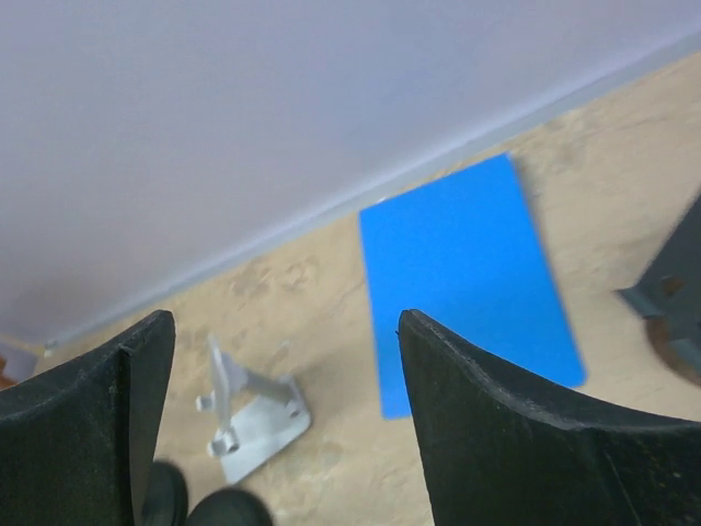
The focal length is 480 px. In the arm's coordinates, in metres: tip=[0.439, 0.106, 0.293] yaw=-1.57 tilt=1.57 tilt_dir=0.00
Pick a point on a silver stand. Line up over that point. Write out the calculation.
Silver stand: pixel (271, 422)
Going straight down, the gripper lands at: (529, 493)
Error right in the picture ≈ -0.216 m
Error up in the picture ≈ 0.095 m
Picture right, in the arm's axes = (cos(yaw), sin(yaw)) = (cos(-1.57), sin(-1.57)) = (0.001, -1.000)
Picture up, in the arm's axes = (-sin(yaw), cos(yaw)) = (1.000, 0.001)
Move = error right · picture right + error up · picture up = -0.216 · (0.001, -1.000) + 0.095 · (1.000, 0.001) = (0.095, 0.216) m
Target = tip + move = (0.439, 0.106) + (0.095, 0.216) = (0.534, 0.322) m
Length of the move = √(0.095² + 0.216²) = 0.236 m
Lined up before moving (within 0.02 m)? 0.236 ≥ 0.02, so no
